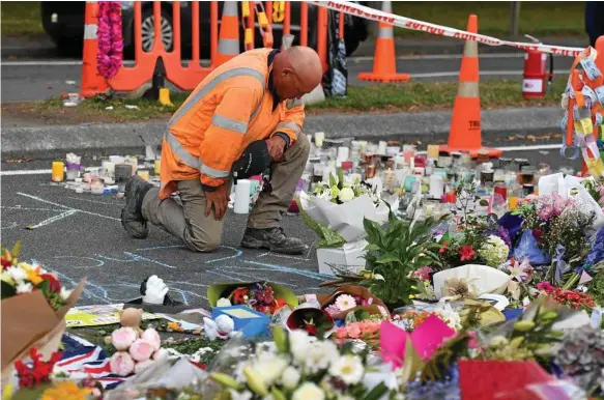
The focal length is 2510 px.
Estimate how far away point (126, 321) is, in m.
9.453
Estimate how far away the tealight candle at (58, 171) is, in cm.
1664.1
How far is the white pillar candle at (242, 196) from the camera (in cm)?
1527.3
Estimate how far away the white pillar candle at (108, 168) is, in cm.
1678.1
